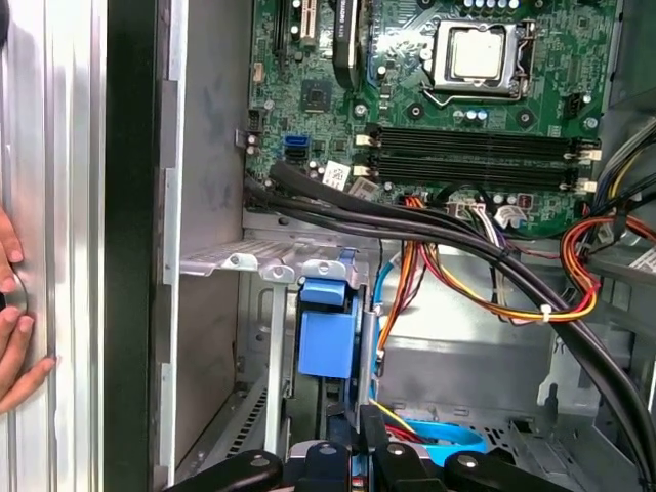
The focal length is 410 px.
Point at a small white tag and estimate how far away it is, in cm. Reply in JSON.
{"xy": [335, 176], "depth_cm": 22.9}
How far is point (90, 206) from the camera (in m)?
0.340
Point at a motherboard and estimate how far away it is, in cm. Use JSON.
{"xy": [458, 105], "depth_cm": 28.5}
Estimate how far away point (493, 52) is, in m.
0.275
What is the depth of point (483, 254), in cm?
23.5
